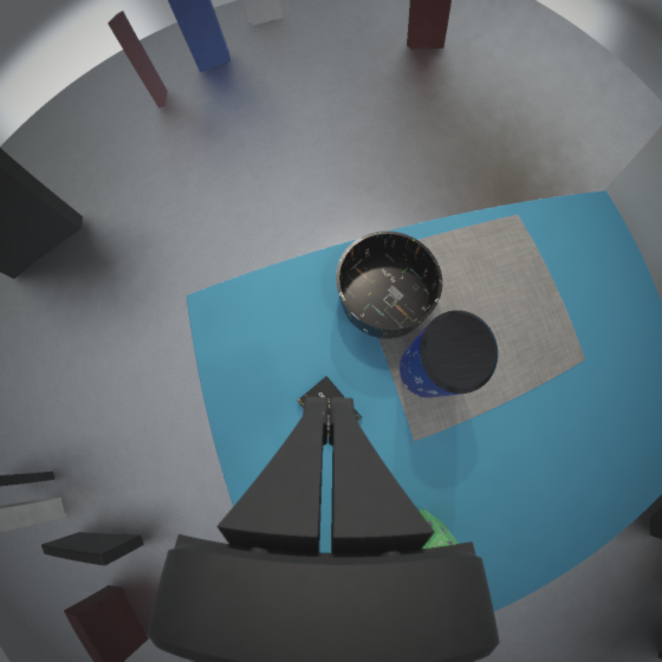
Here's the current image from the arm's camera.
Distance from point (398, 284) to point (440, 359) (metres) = 0.16
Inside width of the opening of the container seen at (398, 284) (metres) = 0.11
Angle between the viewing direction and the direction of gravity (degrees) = 14
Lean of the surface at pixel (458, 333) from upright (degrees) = 90
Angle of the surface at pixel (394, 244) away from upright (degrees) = 2
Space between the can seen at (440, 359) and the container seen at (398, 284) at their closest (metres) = 0.01
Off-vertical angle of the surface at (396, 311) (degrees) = 90
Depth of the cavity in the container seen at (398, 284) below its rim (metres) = 0.04
